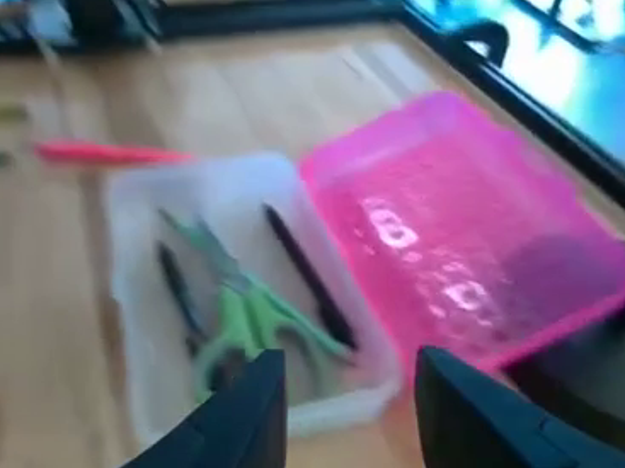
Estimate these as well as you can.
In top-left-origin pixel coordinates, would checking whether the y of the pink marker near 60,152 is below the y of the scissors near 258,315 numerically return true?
yes
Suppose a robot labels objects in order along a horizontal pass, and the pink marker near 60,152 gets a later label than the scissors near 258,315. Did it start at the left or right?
right
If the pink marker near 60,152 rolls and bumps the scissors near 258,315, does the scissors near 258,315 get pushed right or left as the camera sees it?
right
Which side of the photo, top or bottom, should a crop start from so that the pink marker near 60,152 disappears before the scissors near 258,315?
top
